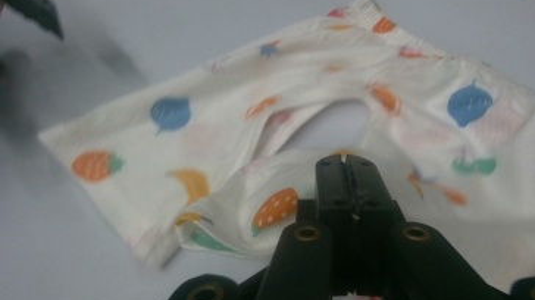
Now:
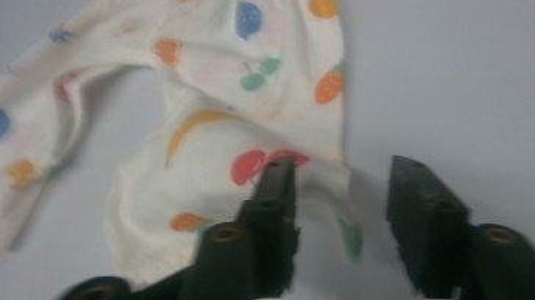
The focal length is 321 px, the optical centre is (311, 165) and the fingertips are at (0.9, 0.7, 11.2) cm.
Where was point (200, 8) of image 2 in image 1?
[423, 71]
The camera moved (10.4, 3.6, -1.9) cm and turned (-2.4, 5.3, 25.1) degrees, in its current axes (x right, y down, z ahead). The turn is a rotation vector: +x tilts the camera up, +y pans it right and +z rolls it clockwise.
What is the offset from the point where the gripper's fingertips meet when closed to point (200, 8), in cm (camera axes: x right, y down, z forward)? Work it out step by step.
In image 1: (423, 71)
Lens distortion: small
With the camera's turn undone = (423, 71) rotated by (2.4, -5.3, -25.1) degrees = (341, 26)
Shift in x = 341 - 200 = 141 px
Pixels from centre = 341 - 311 = 30 px
Depth = (focal length * move right - pixels from centre * move ahead) / shift = (321 * 10.4 - 30 * (-1.9)) / 141 = (3338.4 - (-57)) / 141 = 3395.4 / 141 = 24.1 cm
Right of the camera: about -8.4 cm
Down from the camera: about -12.0 cm
From the fingertips = (right, down, depth) - fingertips = (-8.4, -12.0, 24.1) - (0.9, 0.7, 11.2) = (-9.3, -12.7, 12.9) cm
Between the fingers? no
